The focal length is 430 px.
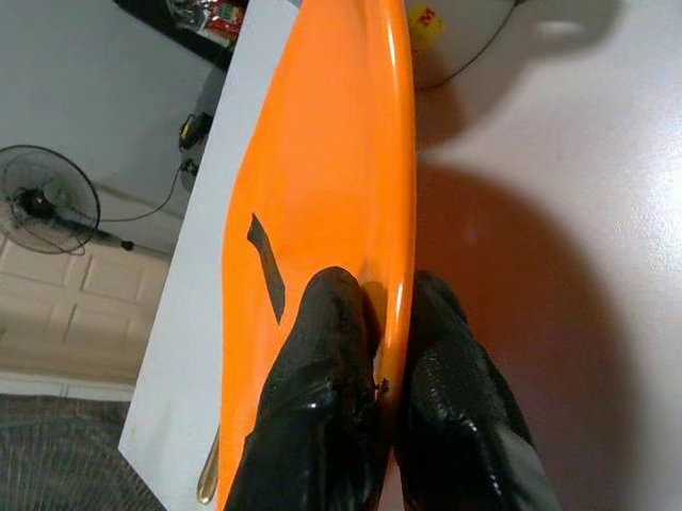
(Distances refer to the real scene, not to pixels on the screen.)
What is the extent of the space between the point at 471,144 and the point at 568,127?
0.125ft

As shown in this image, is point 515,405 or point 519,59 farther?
point 519,59

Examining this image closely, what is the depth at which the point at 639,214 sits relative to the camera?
4.66 inches

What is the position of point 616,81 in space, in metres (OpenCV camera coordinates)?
(0.084, -0.052, 0.132)

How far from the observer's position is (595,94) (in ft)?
0.449

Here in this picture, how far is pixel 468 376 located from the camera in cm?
6.2

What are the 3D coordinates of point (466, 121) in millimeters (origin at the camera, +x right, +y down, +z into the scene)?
(51, -54, 178)

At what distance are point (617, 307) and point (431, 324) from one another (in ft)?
0.250

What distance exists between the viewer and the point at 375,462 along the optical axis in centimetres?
6.1

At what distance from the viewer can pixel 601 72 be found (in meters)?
0.137

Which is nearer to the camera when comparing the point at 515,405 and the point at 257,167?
the point at 515,405

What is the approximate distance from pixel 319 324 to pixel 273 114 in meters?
0.162

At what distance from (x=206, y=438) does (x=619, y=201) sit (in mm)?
271

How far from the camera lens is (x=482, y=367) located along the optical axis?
64 millimetres

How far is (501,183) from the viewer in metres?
0.156

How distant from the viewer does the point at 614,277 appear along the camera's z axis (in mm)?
119

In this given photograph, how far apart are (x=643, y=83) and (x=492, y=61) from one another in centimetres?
6.2

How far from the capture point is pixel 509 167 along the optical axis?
15.5 cm

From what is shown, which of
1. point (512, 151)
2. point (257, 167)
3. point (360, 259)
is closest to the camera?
point (360, 259)

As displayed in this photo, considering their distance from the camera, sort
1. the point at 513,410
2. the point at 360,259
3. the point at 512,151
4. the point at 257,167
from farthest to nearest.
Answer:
the point at 257,167 > the point at 512,151 > the point at 360,259 > the point at 513,410

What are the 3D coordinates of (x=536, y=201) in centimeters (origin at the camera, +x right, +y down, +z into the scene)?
(6.4, -1.7, 14.3)

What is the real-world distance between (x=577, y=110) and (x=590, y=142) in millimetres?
14

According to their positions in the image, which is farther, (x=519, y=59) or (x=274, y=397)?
(x=519, y=59)
